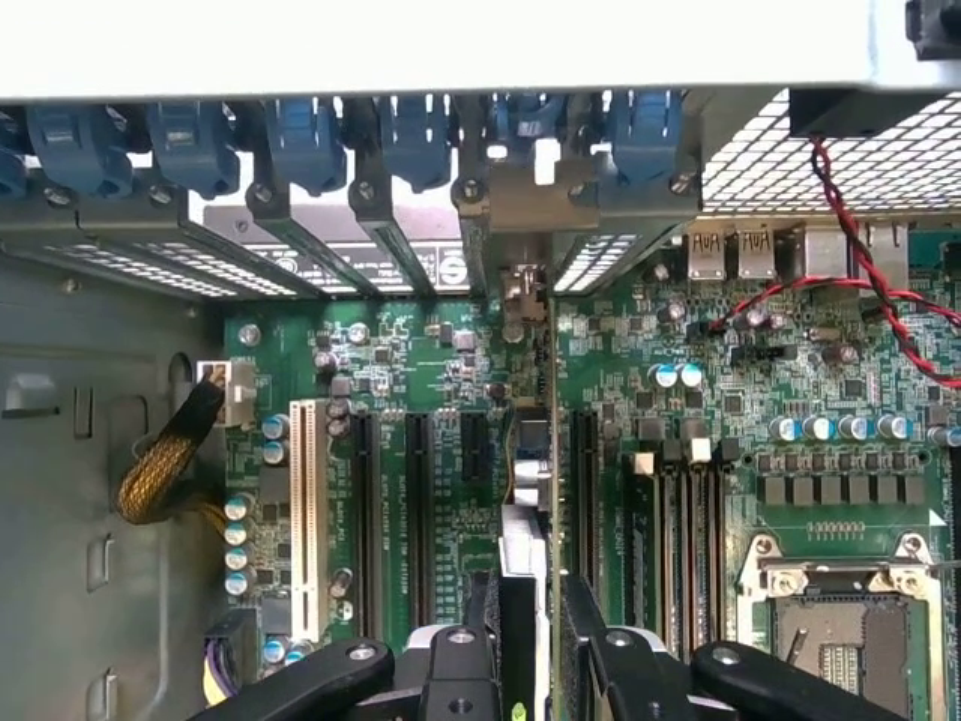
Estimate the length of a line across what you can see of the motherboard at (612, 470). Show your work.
Physical size ≈ 27.5 cm
Opposite edges: (226, 445), (950, 493)
Size in the image = √((950 − 226)² + (493 − 445)²) = 726 px
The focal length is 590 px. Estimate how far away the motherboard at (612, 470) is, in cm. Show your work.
Depth = focal length × physical size ÷ size in the image = 590 × 27.5 ÷ 726 = 22.3 cm
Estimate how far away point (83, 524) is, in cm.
15.8
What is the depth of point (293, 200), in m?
0.12
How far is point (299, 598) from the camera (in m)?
0.21
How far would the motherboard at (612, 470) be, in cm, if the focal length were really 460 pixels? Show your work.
Depth = focal length × physical size ÷ size in the image = 460 × 27.5 ÷ 726 = 17.4 cm
